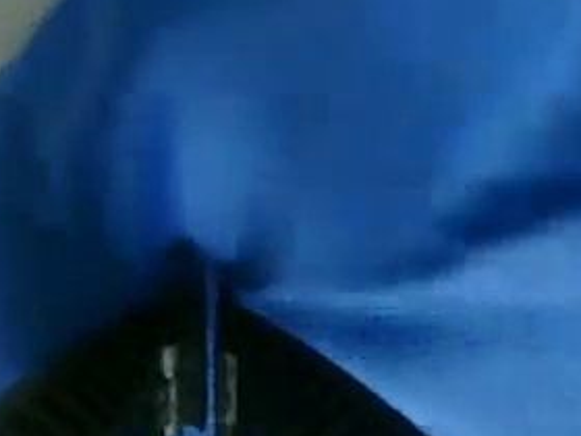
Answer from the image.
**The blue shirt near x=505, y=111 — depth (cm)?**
12.5

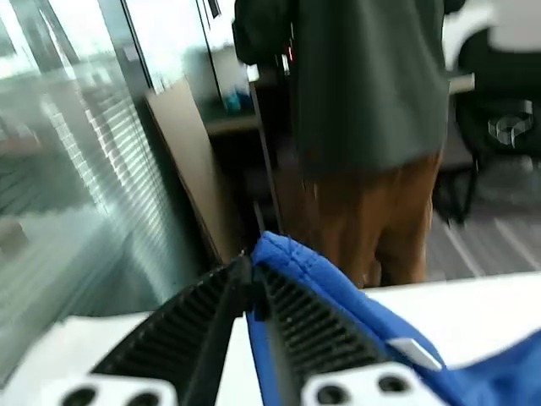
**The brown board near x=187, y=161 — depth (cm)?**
156.0

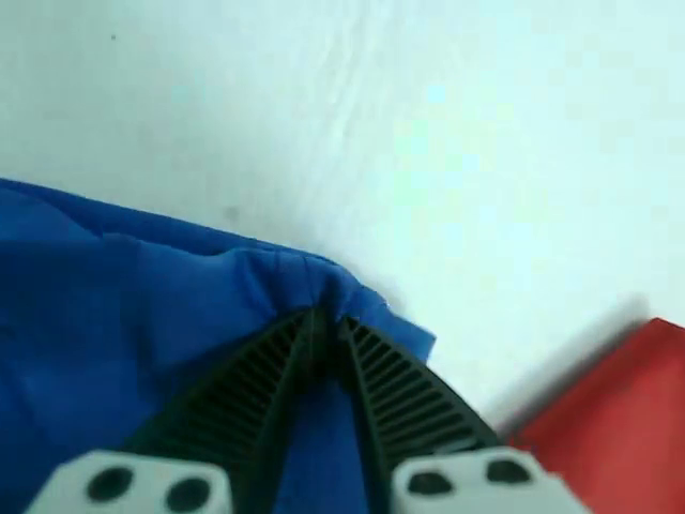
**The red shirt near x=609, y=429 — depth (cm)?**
15.1

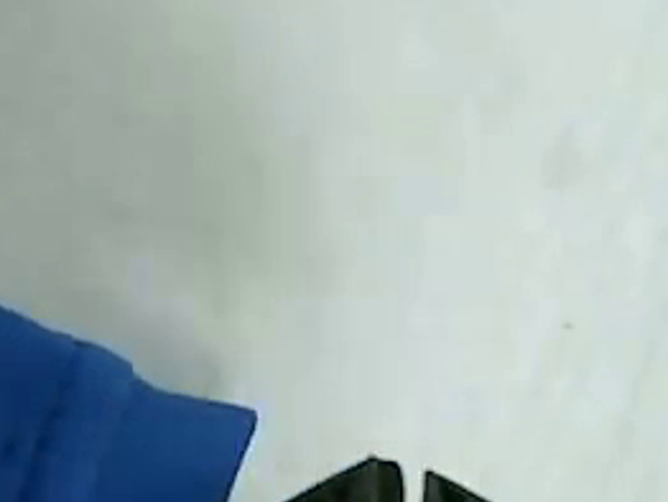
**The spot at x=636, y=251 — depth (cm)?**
16.5

